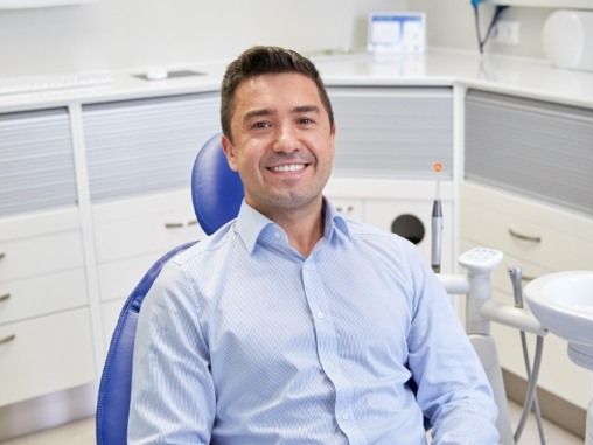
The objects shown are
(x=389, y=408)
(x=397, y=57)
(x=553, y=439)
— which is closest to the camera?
(x=389, y=408)

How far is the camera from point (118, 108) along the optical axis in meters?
3.12

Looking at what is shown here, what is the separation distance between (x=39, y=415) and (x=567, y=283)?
6.35ft

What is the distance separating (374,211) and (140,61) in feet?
3.28

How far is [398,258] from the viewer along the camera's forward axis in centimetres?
177

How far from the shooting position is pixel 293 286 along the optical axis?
1680 mm

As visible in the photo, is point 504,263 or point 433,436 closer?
point 433,436

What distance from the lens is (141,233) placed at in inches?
127

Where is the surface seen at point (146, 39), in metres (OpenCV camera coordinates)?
(-0.52, -0.64, 3.67)

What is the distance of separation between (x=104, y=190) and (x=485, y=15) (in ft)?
5.05

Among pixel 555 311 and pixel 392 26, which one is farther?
pixel 392 26

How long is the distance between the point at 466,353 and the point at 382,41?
2276 millimetres

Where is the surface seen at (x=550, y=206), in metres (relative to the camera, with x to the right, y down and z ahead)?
(0.73, -0.05, 2.97)

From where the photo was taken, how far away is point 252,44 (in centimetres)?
384

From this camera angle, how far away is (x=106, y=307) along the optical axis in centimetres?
324

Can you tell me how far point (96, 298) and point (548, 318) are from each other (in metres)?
1.69

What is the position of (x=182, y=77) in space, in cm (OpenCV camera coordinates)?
(-37, -47, 337)

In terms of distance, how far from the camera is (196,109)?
10.7ft

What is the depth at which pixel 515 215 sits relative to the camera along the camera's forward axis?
3.06 meters

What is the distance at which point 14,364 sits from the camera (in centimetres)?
315

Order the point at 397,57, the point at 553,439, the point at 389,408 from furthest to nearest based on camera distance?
the point at 397,57, the point at 553,439, the point at 389,408

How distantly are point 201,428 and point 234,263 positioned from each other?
0.27 m

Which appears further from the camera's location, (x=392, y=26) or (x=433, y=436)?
(x=392, y=26)
